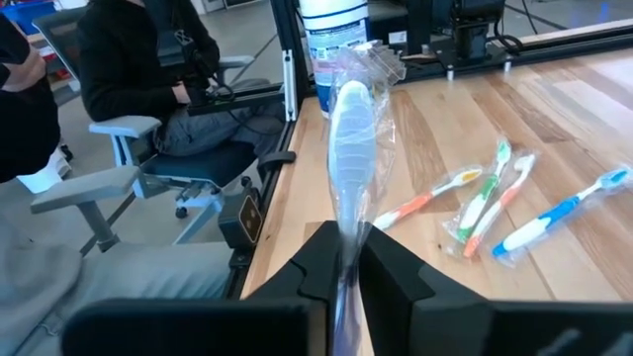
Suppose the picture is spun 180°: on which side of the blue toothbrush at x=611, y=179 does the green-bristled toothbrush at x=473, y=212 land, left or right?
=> right
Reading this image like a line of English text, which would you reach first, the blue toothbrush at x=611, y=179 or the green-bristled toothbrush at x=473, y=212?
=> the green-bristled toothbrush
